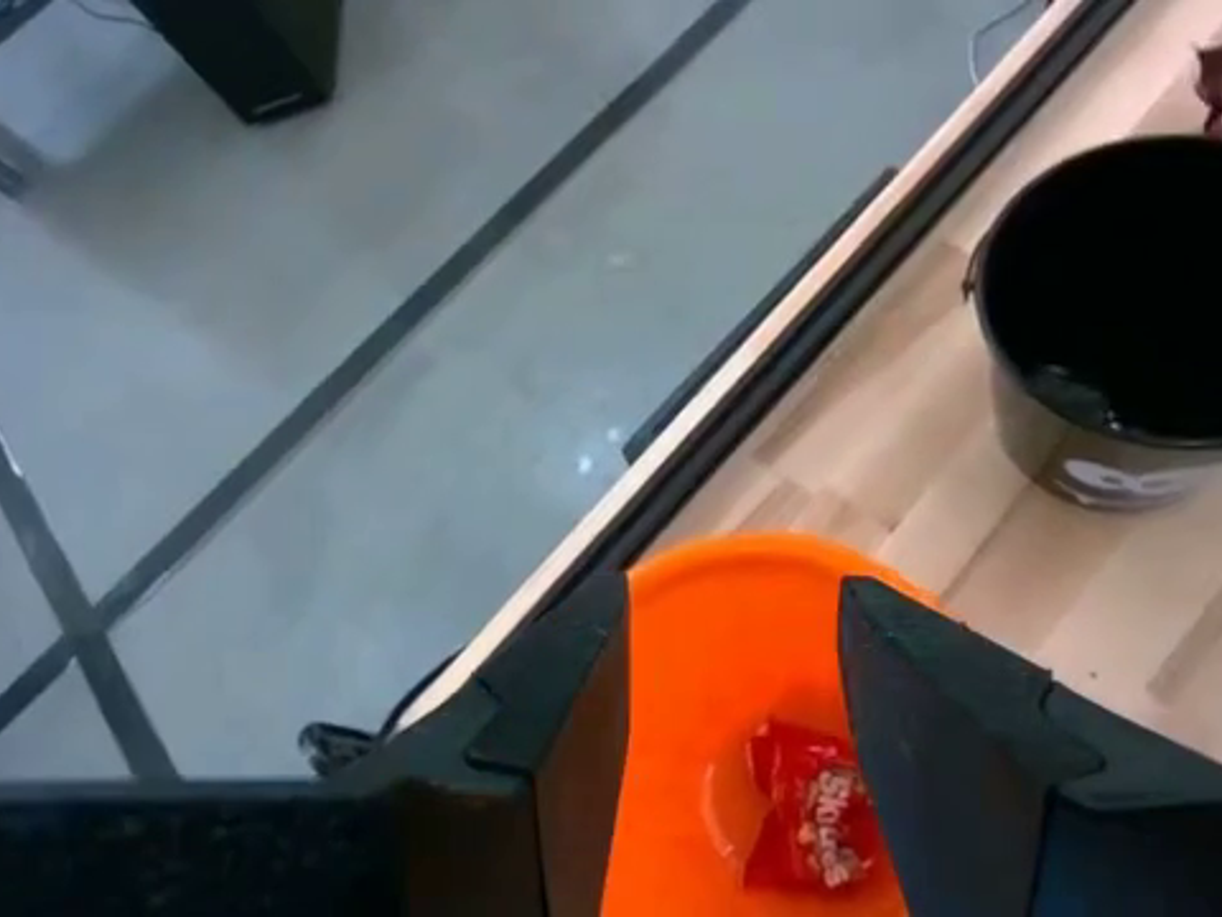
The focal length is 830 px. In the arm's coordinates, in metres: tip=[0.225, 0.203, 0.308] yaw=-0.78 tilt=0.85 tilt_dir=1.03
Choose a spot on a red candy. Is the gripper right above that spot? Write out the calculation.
Red candy: pixel (810, 811)
Where the gripper would land: (867, 806)
Error right in the image: about -0.023 m
Error up in the image: about -0.003 m
Image right, in the arm's axes = (cos(yaw), sin(yaw)) = (cos(-0.78), sin(-0.78)) = (0.711, -0.703)
Image up, in the arm's axes = (-sin(yaw), cos(yaw)) = (0.703, 0.711)
Move = error right * image right + error up * image up = -0.023 * (0.711, -0.703) + (-0.003) * (0.703, 0.711) = (-0.018, 0.014) m
Target = tip + move = (0.225, 0.203) + (-0.018, 0.014) = (0.207, 0.217) m
Length of the move = sqrt((-0.018)^2 + 0.014^2) = 0.023 m
Lined up (within 0.02 m)? 0.023 >= 0.02, so no
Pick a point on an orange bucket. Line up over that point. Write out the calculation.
Orange bucket: pixel (719, 640)
Where the gripper would land: (867, 806)
Error right in the image: about -0.052 m
Error up in the image: about 0.063 m
Image right, in the arm's axes = (cos(yaw), sin(yaw)) = (cos(-0.78), sin(-0.78)) = (0.711, -0.703)
Image up, in the arm's axes = (-sin(yaw), cos(yaw)) = (0.703, 0.711)
Move = error right * image right + error up * image up = -0.052 * (0.711, -0.703) + 0.063 * (0.703, 0.711) = (0.007, 0.081) m
Target = tip + move = (0.225, 0.203) + (0.007, 0.081) = (0.232, 0.284) m
Length of the move = sqrt(0.007^2 + 0.081^2) = 0.081 m
Already lined up (within 0.02 m)? 0.081 >= 0.02, so no
